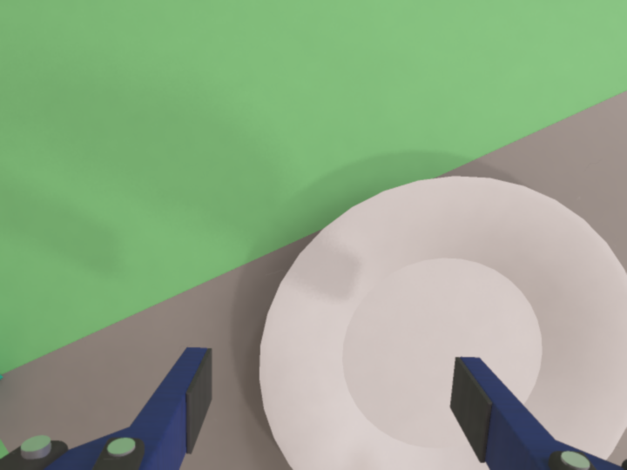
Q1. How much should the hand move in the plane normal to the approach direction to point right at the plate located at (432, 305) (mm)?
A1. 41 mm right and 4 mm up should do it.

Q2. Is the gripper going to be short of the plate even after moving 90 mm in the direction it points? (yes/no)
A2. No.

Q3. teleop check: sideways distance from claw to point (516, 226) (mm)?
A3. Approximately 68 mm right.

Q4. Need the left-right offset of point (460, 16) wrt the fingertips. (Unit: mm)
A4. 49 mm right, roughly.

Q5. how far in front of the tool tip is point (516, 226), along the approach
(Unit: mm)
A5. 41 mm from the fingertips.

